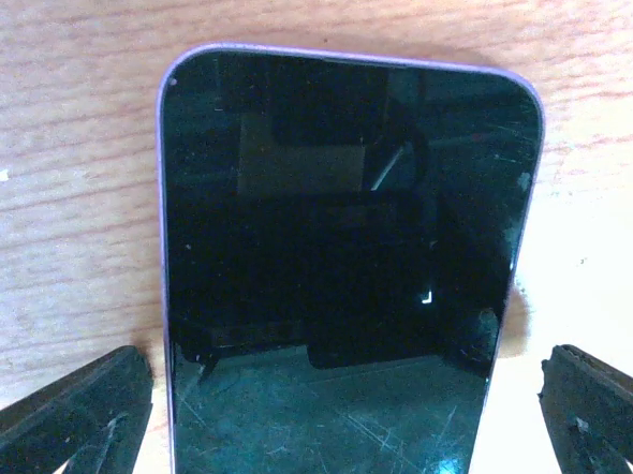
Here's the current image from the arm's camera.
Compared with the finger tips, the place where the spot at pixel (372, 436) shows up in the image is lower.
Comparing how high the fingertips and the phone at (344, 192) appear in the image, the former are lower.
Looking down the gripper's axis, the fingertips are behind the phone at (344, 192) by 0.6 cm.
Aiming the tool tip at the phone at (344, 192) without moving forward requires 0.0 cm to the left and 4.1 cm up.
